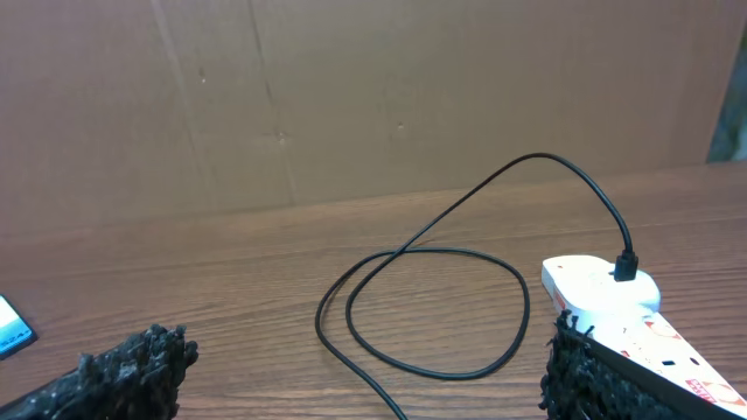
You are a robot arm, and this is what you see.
Operator question: is the socket @ <606, 298> on the right of the gripper?
[A] No
[B] Yes
Answer: B
how much further does the gripper need to advance to be level with the socket @ <606, 298>
[A] 153 millimetres
[B] 42 millimetres
[C] 100 millimetres
[D] 65 millimetres
Answer: A
